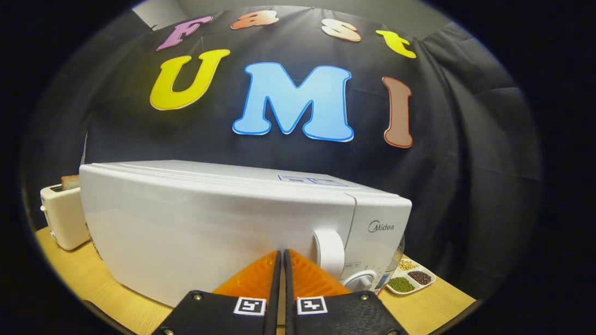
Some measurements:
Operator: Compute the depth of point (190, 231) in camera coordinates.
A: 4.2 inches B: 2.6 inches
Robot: A
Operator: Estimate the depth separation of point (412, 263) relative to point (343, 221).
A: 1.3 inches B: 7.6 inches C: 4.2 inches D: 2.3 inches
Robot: B
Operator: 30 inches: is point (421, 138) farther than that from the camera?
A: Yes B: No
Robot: B
